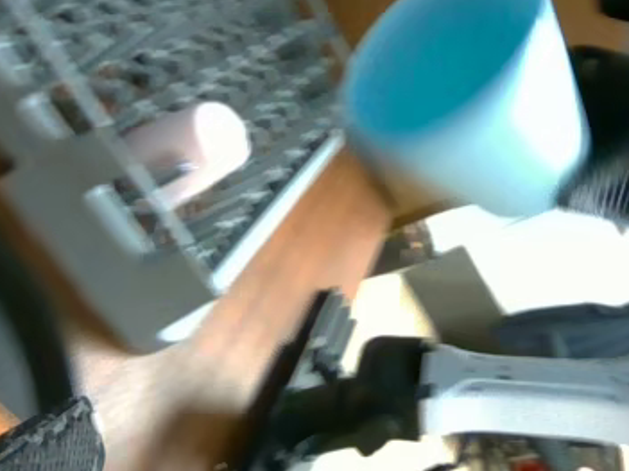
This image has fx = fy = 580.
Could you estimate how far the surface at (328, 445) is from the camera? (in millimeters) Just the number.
540
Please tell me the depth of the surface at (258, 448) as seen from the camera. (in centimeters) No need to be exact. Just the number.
53
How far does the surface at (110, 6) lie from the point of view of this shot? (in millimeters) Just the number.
545
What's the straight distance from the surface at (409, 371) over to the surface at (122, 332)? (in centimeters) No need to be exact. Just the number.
23
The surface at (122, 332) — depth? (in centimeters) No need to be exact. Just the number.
47
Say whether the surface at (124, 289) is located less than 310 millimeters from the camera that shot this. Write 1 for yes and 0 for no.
0
